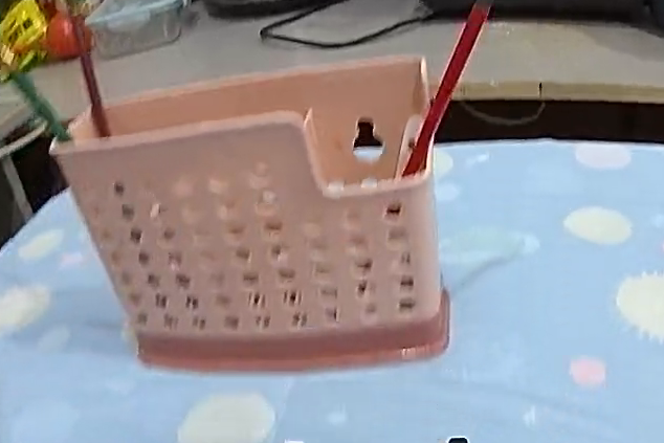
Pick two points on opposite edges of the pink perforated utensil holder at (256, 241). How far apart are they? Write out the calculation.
Real size ≈ 15.8 cm
Edge pixels: (236, 78), (268, 368)
Size in the image = √((268 − 236)² + (368 − 78)²) = 292 px
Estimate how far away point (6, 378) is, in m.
0.380
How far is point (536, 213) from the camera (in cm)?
44.5
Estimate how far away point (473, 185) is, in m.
0.484
